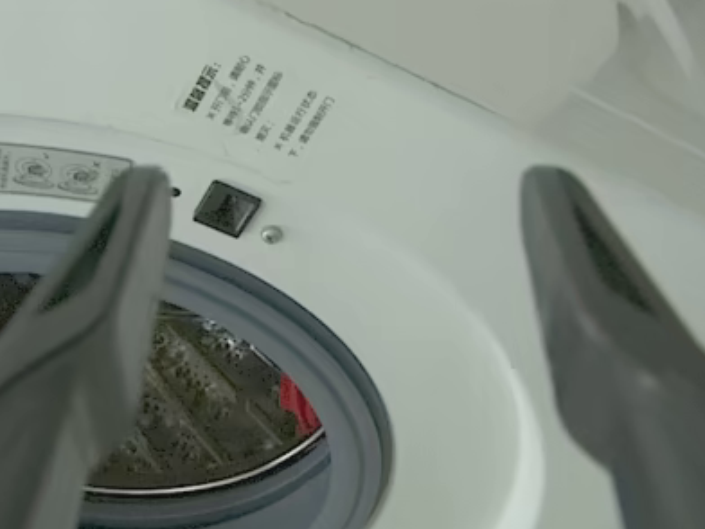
Input: As seen in the photo, which lies farther from the camera: point 304,484 or point 603,166?
Output: point 304,484
Input: the depth at point 517,367?
Output: approx. 40.4 centimeters
Input: hey which is further back, point 535,434 or point 108,24
Output: point 535,434
Input: How far off is point 373,18 from point 535,434?
Output: approx. 22.4 centimeters
Input: Give me the direct distance from point 603,166 to point 299,24.
Output: approx. 12.9 centimeters
Input: What distance is point 299,24 from the camera at?
Output: approx. 29.2 centimeters
Input: Estimate depth: point 373,18.
Output: approx. 32.2 centimeters
